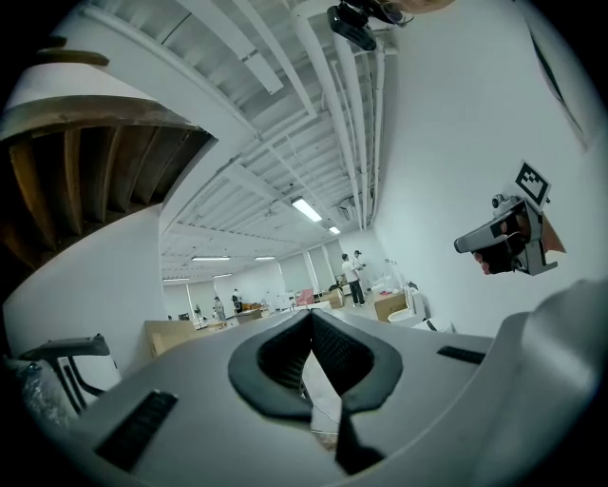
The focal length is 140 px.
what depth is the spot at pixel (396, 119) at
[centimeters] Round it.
Around 89 cm.

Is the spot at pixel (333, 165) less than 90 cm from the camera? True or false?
false

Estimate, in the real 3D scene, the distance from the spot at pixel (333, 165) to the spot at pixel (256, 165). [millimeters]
Straight line: 1102 mm.

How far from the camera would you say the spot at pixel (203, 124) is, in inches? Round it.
I'd estimate 27 in.

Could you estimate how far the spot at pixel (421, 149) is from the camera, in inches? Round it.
I'd estimate 32 in.

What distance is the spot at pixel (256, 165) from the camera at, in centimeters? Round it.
Estimated at 156 cm.

